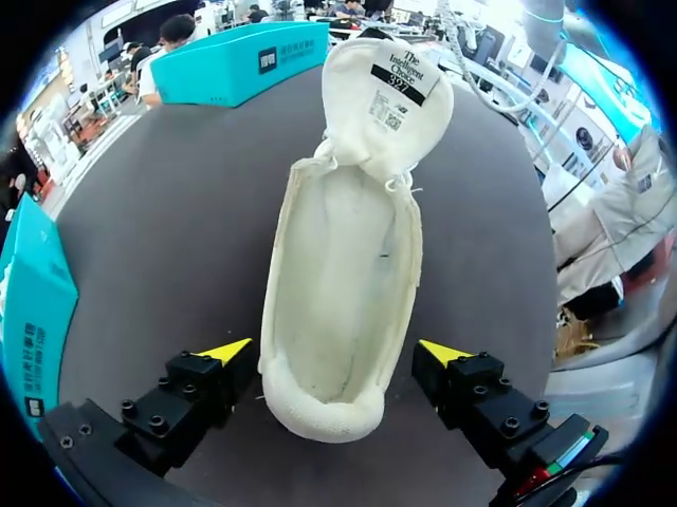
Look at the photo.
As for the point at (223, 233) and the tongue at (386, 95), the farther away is the point at (223, 233).
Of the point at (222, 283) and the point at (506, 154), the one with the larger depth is the point at (506, 154).
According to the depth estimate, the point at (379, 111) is 11.0 centimeters from the camera.
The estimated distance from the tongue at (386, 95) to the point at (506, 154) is 47.0 centimeters.
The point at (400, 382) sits 17.0 centimeters from the camera.
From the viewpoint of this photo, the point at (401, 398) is 16.4 centimeters away.
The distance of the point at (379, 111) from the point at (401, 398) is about 22.1 centimeters.
